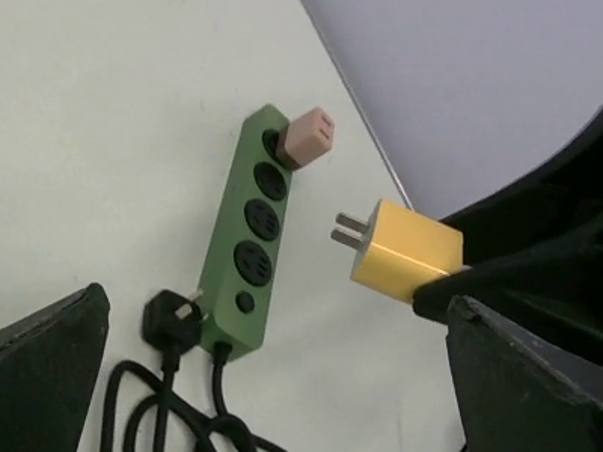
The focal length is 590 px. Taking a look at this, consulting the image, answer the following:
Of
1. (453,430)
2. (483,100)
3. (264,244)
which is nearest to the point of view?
(264,244)

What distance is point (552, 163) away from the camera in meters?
0.27

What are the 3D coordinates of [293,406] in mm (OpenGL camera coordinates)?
(-6, -137, -446)

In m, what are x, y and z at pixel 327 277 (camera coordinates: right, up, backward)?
(0.025, -0.049, -0.553)

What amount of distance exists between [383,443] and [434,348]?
0.17 metres

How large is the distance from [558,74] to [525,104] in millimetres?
50

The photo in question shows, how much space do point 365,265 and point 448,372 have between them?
44.1 centimetres

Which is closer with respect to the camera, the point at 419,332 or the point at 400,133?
the point at 419,332

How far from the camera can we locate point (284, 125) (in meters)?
0.55

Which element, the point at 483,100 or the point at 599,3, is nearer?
the point at 599,3

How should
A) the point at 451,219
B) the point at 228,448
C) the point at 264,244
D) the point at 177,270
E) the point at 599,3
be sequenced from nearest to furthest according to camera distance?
1. the point at 451,219
2. the point at 228,448
3. the point at 177,270
4. the point at 264,244
5. the point at 599,3

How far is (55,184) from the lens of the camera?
0.37 metres

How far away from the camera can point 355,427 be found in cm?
48.9

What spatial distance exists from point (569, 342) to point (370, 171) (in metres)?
0.49

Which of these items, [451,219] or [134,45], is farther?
[134,45]

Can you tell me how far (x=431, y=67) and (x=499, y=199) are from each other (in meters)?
0.55

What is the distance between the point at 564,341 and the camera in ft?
0.77

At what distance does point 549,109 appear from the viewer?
2.335 ft

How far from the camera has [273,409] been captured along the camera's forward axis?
0.43m

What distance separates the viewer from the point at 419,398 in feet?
1.91

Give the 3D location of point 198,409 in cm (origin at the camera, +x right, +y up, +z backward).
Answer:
(-6.7, -11.9, -38.0)

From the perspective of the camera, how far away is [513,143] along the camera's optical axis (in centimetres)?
74.1

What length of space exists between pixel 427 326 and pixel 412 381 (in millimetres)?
90
